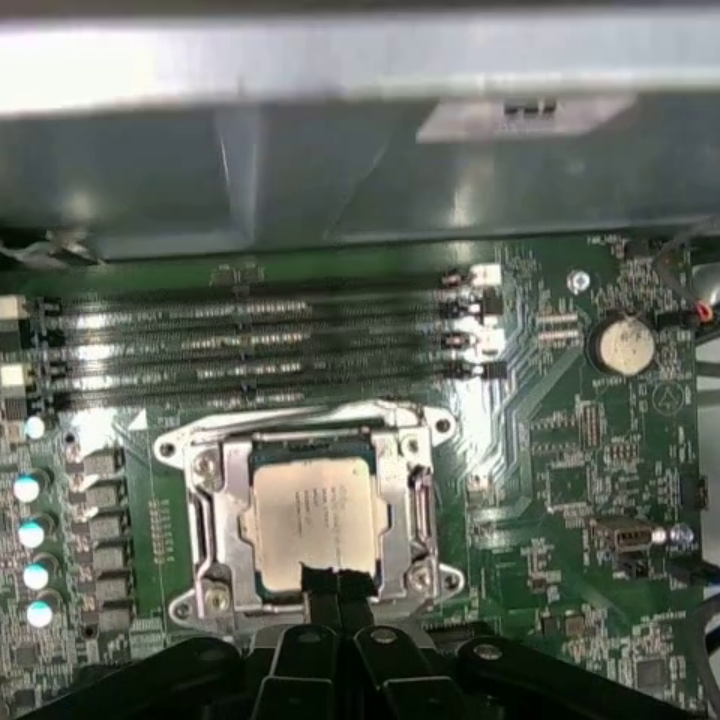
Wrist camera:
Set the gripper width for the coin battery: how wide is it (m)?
0.025

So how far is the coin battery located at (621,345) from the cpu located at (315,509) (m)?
0.121

